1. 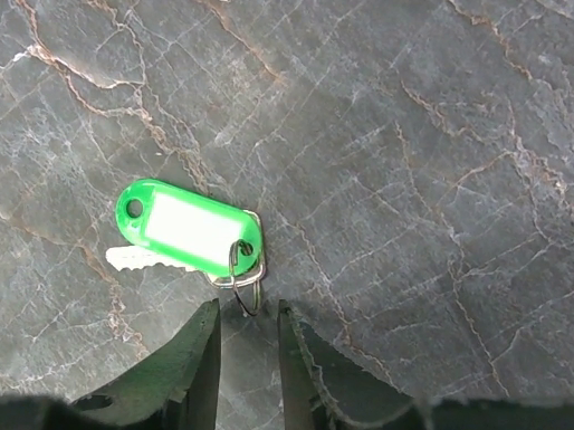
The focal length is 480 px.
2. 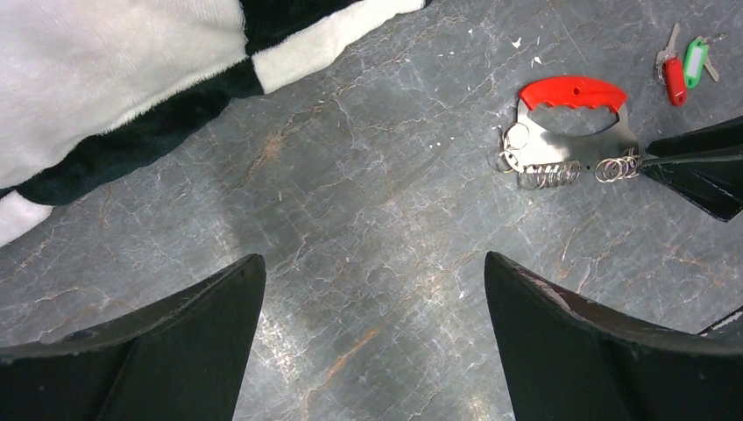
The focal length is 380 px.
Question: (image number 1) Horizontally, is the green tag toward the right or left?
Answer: left

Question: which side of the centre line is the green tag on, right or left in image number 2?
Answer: right

